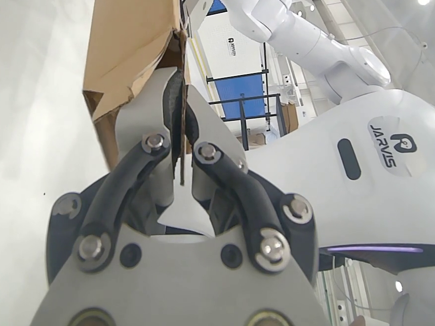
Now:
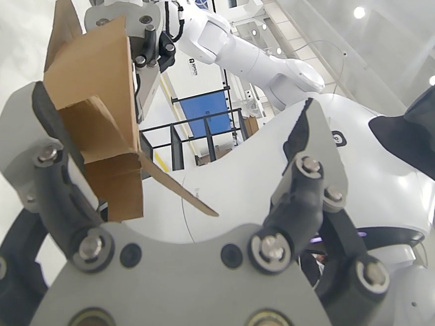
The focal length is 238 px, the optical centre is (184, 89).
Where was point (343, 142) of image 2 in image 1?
[413, 148]
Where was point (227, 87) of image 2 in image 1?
[265, 70]
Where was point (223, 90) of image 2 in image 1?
[261, 74]
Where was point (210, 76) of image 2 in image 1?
[248, 57]
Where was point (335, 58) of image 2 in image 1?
[389, 48]
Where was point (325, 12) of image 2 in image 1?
out of view
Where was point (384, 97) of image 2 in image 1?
out of view
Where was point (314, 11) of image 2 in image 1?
out of view
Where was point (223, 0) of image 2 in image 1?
out of view
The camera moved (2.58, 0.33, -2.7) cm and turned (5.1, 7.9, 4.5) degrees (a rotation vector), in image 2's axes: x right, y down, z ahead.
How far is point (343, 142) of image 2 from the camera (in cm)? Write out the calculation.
Match in image 1: (413, 148)
Lens distortion: too large to triangulate
Estimated depth ≈ 39.1 cm
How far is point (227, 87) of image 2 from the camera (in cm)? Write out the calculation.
Match in image 1: (265, 70)
Lens distortion: small
Without the rotation = (265, 70) rotated by (-5.1, -7.9, -4.5) degrees = (229, 87)
Disparity in x = 229 - 227 = 2 px, too small to triangulate
Estimated depth ≈ 391.7 cm
